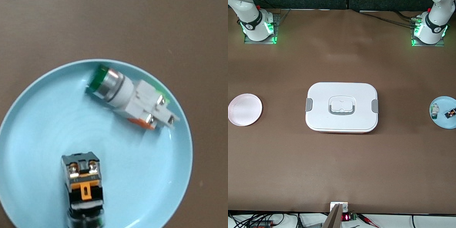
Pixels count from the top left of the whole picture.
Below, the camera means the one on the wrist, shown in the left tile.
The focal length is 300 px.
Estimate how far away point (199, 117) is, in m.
0.301
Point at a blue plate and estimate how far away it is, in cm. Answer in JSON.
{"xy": [31, 165], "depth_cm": 27.5}
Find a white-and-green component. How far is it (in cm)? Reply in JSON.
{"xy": [132, 98], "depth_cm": 24.7}
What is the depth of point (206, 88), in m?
0.297
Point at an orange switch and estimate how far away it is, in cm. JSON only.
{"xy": [84, 192], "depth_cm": 25.3}
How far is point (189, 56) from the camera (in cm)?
28.8
